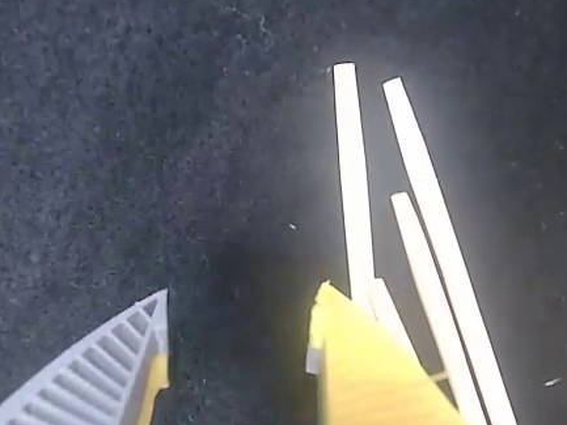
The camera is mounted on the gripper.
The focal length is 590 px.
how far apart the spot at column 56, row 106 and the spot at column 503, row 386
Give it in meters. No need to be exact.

~0.12 m.

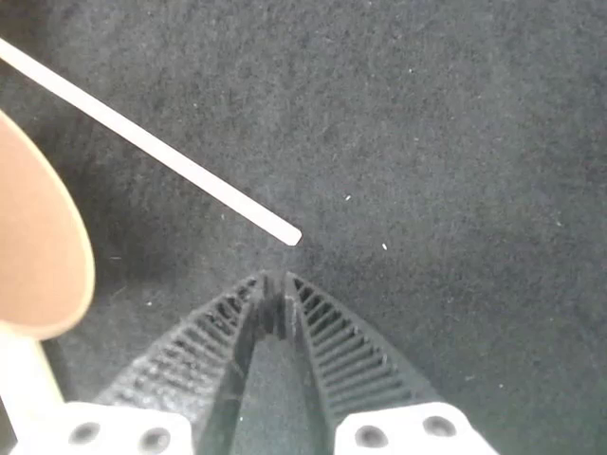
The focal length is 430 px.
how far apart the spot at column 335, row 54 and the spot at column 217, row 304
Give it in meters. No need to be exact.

~0.09 m.

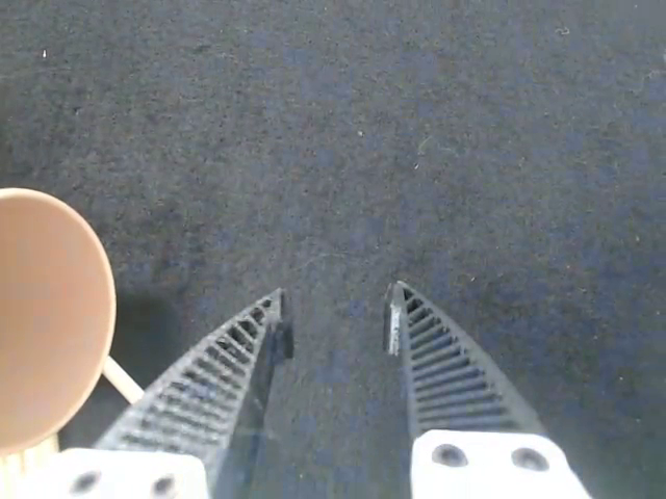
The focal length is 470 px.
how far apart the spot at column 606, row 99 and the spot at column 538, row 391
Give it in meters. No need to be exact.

~0.13 m.

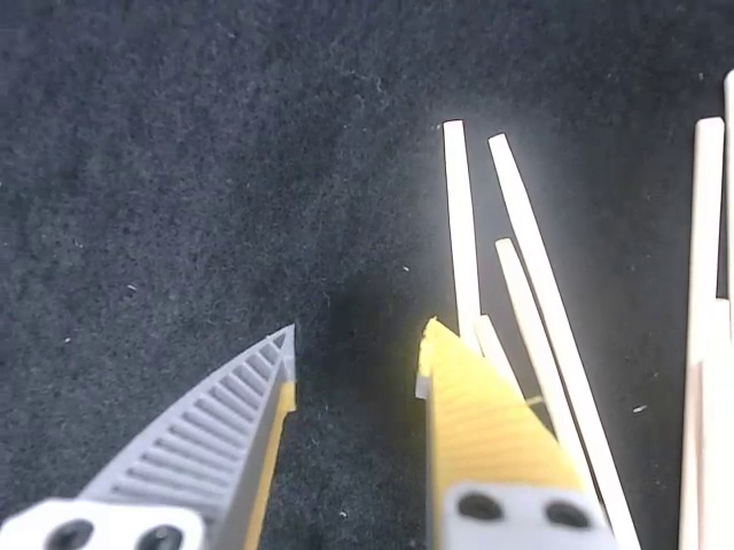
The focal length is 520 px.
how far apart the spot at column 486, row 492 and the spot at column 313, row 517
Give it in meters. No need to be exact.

~0.08 m.

